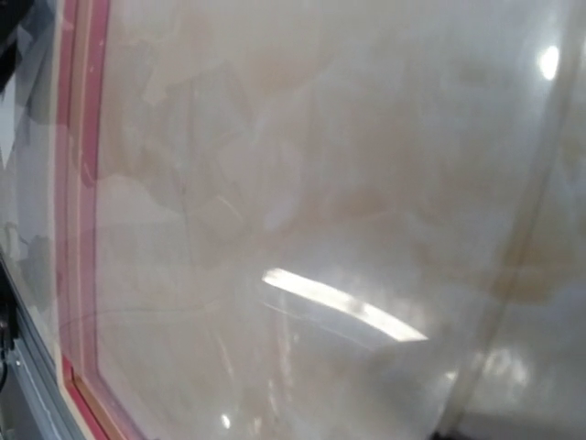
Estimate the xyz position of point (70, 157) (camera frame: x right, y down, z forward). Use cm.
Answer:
(-11.4, -3.3, 23.0)

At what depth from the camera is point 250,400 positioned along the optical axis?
145 mm

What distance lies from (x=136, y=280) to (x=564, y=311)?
17.3 centimetres

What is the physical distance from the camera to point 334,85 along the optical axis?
107mm

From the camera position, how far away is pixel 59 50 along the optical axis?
0.212m

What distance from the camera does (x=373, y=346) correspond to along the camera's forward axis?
106 mm

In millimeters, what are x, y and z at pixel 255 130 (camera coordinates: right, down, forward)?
(-9, -25, 130)

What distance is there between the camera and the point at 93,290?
24.5cm

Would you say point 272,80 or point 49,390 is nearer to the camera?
point 272,80

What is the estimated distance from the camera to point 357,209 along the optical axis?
10.6 cm

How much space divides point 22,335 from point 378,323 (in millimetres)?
476

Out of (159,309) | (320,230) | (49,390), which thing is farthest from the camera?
(49,390)

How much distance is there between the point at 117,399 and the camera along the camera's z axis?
0.242 m

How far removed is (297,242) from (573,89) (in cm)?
7.5

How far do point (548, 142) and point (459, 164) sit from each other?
0.058 ft

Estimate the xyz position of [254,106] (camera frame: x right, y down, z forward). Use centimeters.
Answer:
(-1.0, -3.2, 13.0)

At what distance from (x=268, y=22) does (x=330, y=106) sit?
34 mm

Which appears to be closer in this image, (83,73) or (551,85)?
(551,85)

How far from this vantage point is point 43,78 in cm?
30.0

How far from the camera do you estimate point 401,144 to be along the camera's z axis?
95 mm

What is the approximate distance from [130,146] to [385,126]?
0.131 meters

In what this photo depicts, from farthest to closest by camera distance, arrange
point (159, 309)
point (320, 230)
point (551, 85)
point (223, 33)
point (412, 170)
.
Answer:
point (159, 309), point (223, 33), point (320, 230), point (412, 170), point (551, 85)

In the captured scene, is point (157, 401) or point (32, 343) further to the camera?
point (32, 343)
